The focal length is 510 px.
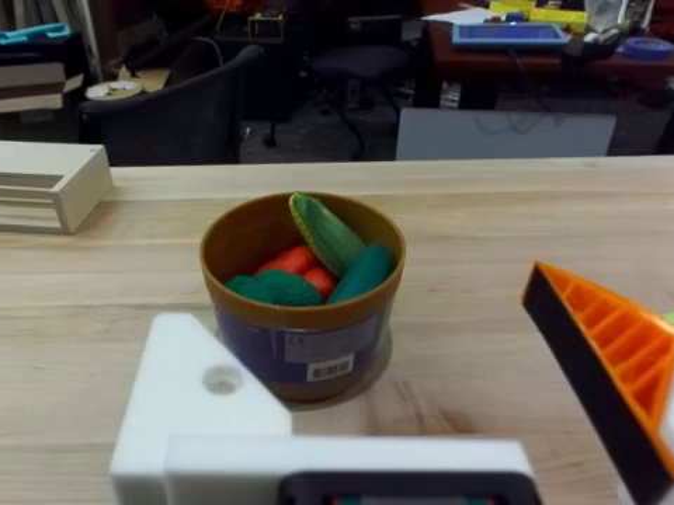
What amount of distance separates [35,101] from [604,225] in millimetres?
3007

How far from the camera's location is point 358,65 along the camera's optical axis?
257.6 cm

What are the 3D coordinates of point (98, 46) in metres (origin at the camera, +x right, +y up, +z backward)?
(-1.487, 1.287, -3.083)

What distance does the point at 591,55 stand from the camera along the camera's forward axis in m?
1.420

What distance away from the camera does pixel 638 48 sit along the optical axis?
1.478 m

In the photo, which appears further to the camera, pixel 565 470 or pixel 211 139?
pixel 211 139

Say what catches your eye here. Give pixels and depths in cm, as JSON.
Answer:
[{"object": "bucket", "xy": [281, 341], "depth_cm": 31.1}]

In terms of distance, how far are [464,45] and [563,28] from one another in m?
0.359

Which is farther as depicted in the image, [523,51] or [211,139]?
[523,51]

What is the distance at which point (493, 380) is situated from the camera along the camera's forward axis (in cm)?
38.4

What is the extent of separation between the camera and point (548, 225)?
1.851 feet

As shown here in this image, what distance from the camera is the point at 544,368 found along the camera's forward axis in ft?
1.303

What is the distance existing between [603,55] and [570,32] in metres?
0.220

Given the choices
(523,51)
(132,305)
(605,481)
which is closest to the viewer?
(605,481)

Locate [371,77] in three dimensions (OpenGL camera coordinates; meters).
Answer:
(0.159, 0.830, -2.466)

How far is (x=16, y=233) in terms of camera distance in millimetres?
512

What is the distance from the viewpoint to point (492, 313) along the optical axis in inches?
17.51

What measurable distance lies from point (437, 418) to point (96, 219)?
40.9cm
